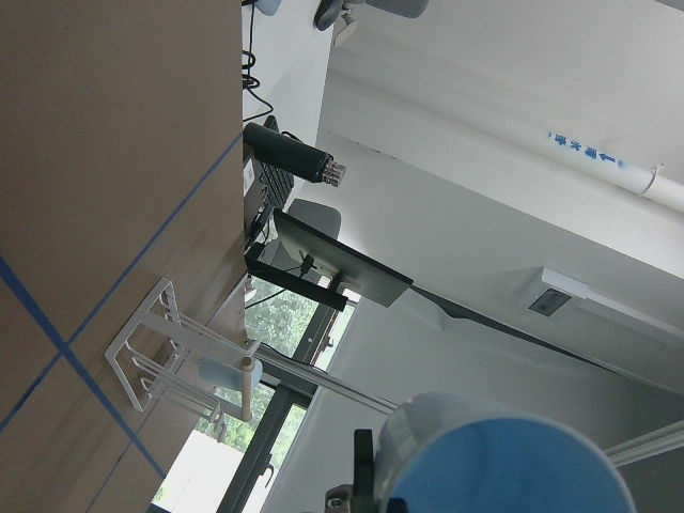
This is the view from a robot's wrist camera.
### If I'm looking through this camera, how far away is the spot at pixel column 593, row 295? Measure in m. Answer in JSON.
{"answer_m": 2.52}

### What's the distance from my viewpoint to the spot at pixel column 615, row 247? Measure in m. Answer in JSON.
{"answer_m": 2.28}

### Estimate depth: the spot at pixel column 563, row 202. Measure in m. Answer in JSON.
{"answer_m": 2.37}

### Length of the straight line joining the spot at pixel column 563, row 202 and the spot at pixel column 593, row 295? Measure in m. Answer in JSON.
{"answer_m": 0.53}

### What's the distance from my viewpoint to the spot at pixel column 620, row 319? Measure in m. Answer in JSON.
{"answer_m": 2.55}

